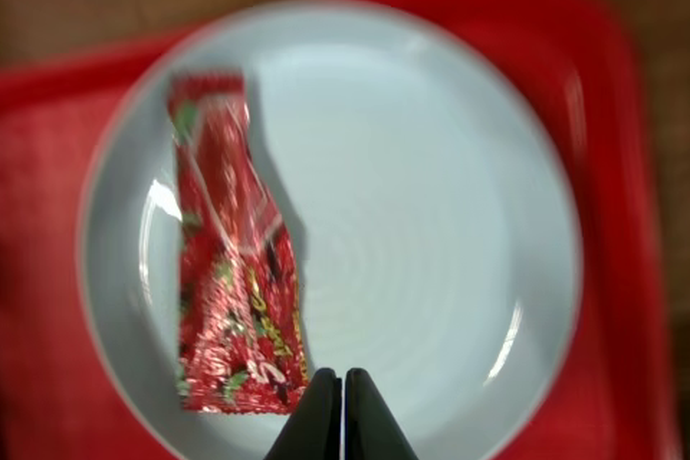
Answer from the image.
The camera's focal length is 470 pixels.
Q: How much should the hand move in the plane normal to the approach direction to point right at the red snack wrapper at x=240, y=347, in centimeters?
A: The gripper should go 4.0 centimeters left and 5.3 centimeters down.
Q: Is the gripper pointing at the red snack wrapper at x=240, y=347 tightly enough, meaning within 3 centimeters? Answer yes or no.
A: no
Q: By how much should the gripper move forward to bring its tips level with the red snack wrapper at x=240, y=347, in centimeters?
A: Still 7.6 centimeters.
